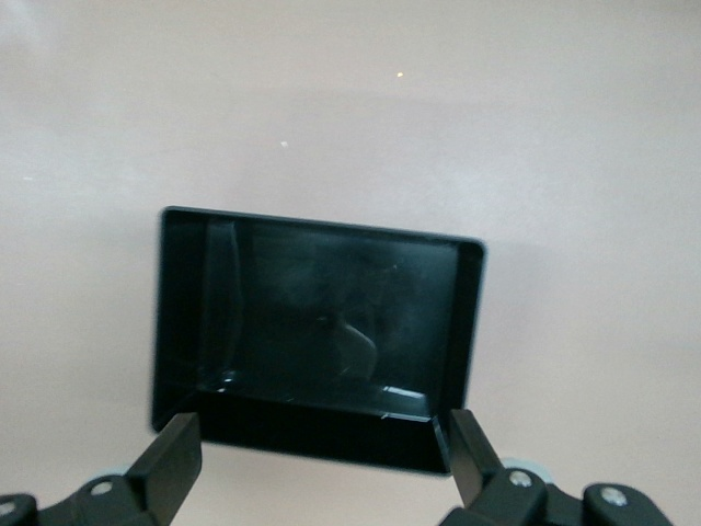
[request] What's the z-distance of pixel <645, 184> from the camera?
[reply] ~0.468 metres
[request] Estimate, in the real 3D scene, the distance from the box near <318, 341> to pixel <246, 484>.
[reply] ~0.218 metres
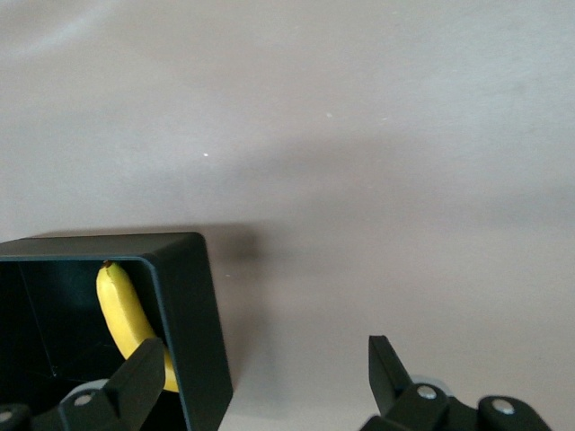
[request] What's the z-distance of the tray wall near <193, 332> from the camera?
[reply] ~0.347 metres
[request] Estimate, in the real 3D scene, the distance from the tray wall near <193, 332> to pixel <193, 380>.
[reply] ~0.045 metres
